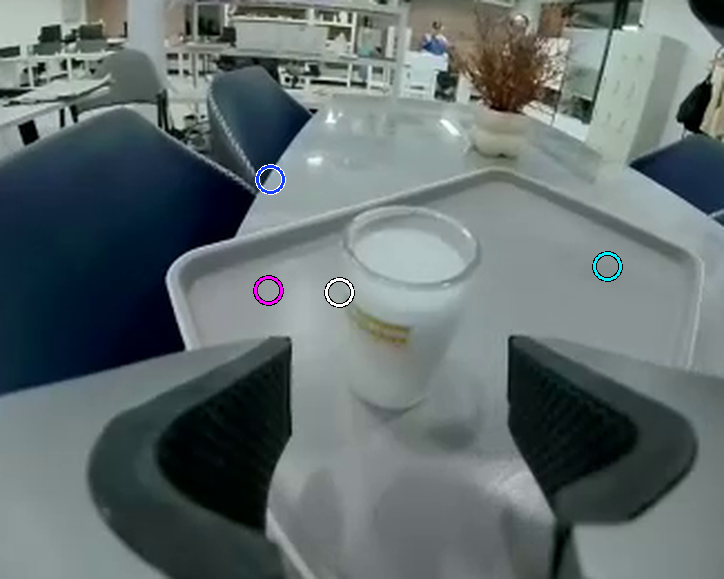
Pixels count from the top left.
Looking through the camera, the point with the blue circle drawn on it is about 39.4 centimetres away.
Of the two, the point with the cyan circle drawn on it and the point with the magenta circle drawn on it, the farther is the point with the cyan circle drawn on it.
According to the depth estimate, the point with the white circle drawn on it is 23.2 centimetres from the camera.
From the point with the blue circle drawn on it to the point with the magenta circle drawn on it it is 21.8 centimetres.
